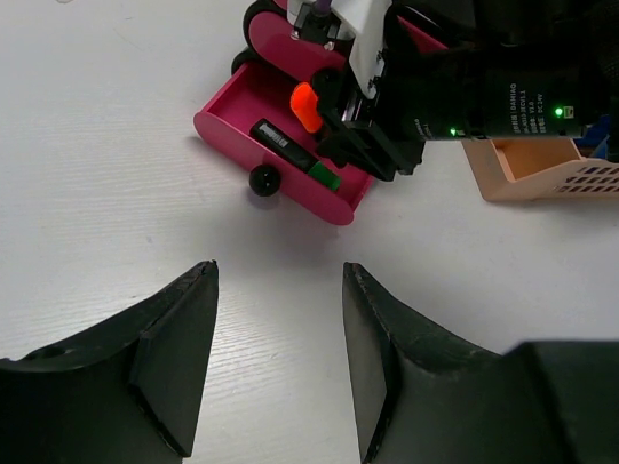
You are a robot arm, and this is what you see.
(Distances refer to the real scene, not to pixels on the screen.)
**Q: distance between the spot at <101, 146> and the spot at <450, 298>?**
36.8 cm

**Which one is farther, camera-wise: the spot at <435, 84> or the spot at <271, 282>?**
the spot at <271, 282>

**What's the range from the camera to the spot at <101, 146>?**
40.6 cm

**Find the depth of the spot at <301, 415>.**
35.9 cm

**distance from camera to the spot at <560, 405>?**
3.3 cm

**I'm trying to figure out if the spot at <530, 105> or the spot at <450, 298> is closer to the camera. Which?**
the spot at <530, 105>

